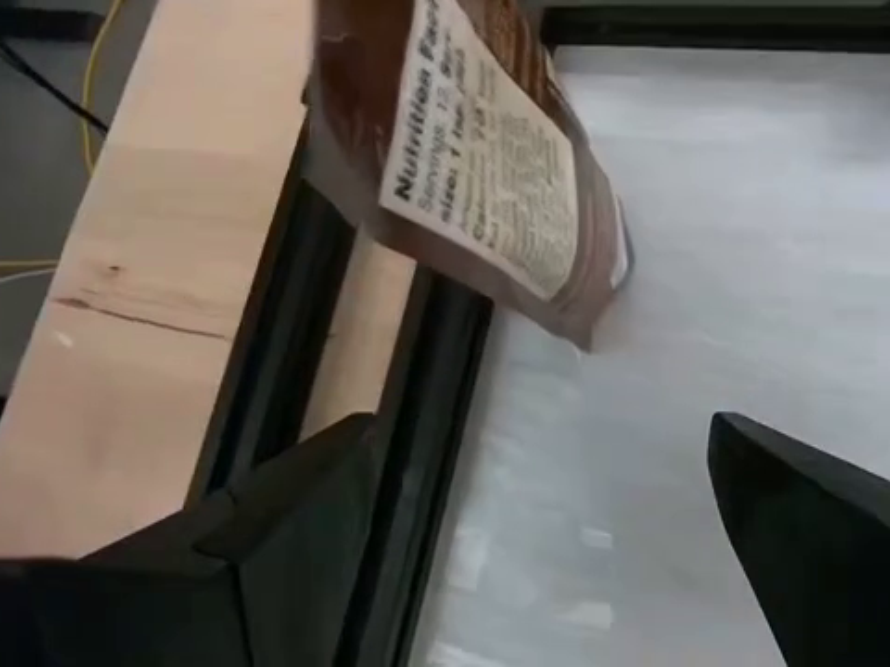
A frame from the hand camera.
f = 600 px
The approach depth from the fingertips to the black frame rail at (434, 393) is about 7 cm.
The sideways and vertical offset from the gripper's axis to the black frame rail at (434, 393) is 3 cm to the left and 2 cm down.
